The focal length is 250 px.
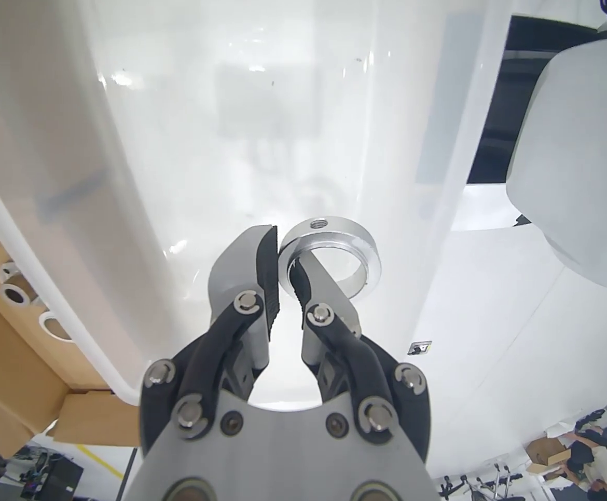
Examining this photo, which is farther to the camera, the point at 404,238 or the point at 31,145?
the point at 404,238

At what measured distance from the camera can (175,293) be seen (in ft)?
0.745

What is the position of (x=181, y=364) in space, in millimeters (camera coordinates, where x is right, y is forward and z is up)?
(-38, 73, -35)

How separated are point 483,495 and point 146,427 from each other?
18.057ft

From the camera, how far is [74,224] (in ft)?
0.414

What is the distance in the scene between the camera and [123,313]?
16.3 cm

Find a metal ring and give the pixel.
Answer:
[359, 243]

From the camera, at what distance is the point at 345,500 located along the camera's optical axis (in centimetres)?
4.8

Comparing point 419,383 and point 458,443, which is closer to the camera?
point 419,383

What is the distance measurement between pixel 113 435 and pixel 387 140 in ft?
1.487

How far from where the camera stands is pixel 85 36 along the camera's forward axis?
0.123 m

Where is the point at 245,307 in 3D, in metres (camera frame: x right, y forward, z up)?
(-0.021, 0.086, -0.020)

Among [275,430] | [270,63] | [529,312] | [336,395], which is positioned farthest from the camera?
[529,312]

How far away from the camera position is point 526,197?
231 mm

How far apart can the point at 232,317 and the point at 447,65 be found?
19.6 centimetres

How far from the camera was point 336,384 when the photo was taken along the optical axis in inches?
3.13

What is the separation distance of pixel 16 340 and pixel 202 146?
34.5 centimetres

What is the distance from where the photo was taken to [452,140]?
0.603 ft
